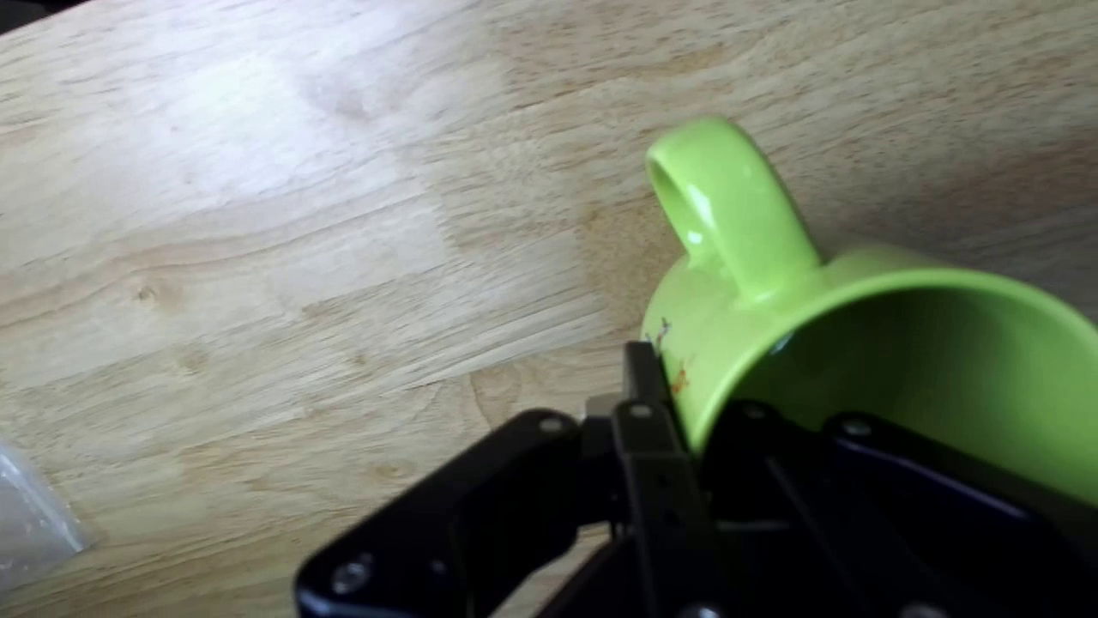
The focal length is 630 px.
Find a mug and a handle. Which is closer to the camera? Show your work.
Mug: pixel (859, 327), depth ~ 19.9 cm
Handle: pixel (722, 196), depth ~ 12.9 cm
Compare the depths: 12.9 < 19.9
Closer: handle
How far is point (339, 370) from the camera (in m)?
0.29
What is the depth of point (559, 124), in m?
0.25
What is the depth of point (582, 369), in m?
0.28
